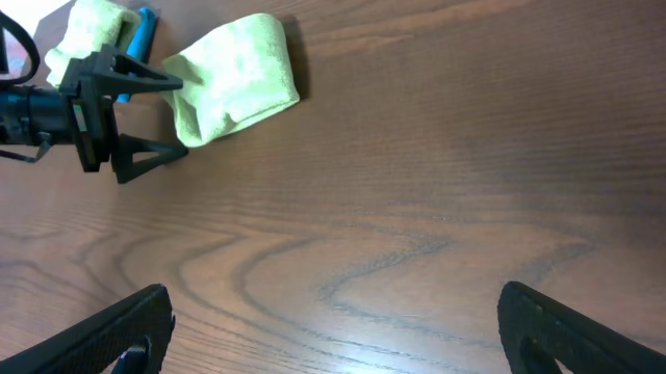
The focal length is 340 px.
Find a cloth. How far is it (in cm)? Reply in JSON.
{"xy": [232, 68], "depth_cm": 34.4}
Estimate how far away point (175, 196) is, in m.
0.401
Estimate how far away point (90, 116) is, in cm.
30.7
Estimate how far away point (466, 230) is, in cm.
23.5
